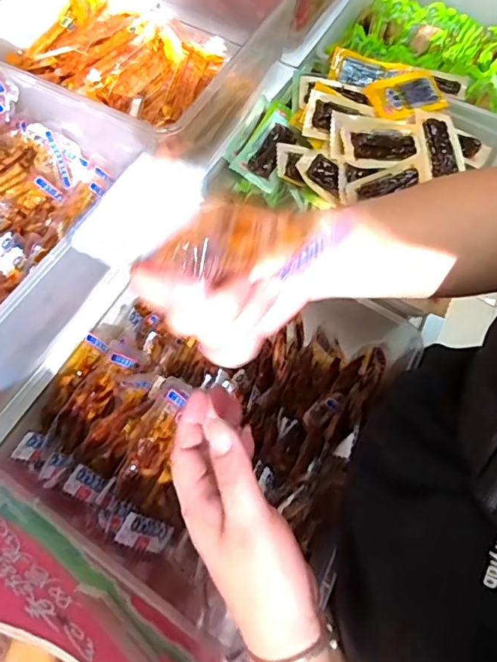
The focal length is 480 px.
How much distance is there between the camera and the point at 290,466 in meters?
0.521

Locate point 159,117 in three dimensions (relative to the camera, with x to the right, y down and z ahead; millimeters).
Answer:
(-101, -242, 499)

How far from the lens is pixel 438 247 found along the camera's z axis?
29.7cm

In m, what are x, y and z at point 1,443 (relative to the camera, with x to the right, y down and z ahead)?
(-0.213, 0.087, 0.456)

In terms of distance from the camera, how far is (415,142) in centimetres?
53.6

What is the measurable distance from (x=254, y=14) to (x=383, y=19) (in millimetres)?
247

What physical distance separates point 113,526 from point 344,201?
0.377 m

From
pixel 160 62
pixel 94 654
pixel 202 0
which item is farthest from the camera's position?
pixel 202 0

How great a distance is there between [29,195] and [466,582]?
0.466 meters

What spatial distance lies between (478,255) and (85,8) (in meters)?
0.582

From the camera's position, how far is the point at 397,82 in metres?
0.561

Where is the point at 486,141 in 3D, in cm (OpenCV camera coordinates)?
(31.1, -25.0, 58.1)

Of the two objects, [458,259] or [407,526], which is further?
[458,259]

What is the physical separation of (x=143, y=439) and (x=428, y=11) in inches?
32.93

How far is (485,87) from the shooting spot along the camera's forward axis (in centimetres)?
64.8

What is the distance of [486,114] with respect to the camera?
22.57 inches

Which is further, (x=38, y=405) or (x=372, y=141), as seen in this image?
(x=372, y=141)

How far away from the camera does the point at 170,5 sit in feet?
2.178

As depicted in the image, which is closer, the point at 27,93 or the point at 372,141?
the point at 27,93

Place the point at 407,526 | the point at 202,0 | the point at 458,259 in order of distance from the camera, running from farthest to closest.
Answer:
the point at 202,0, the point at 458,259, the point at 407,526

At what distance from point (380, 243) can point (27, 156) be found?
0.364m

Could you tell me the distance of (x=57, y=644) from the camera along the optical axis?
1.076ft

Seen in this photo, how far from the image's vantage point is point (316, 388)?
0.547m
